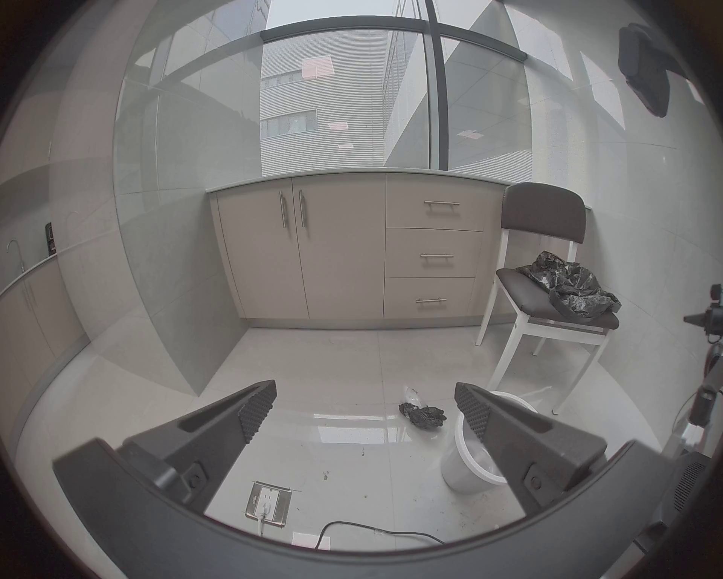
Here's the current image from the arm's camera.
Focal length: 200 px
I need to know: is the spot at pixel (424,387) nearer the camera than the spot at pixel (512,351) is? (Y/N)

N

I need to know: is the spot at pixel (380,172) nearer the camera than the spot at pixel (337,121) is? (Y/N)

Y

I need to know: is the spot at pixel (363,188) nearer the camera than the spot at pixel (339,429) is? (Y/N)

N

